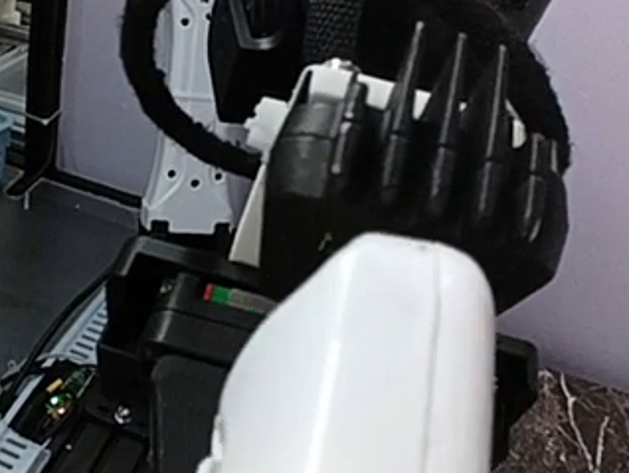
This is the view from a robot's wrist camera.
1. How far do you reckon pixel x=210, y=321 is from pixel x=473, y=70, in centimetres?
8.5 centimetres
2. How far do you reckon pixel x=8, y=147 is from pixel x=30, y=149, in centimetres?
4.9 centimetres
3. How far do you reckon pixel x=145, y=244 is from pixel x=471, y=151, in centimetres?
9.3 centimetres
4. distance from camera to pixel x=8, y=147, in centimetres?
75.9 centimetres
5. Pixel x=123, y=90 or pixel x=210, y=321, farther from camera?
Pixel x=123, y=90
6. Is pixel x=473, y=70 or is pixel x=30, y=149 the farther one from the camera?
Pixel x=30, y=149
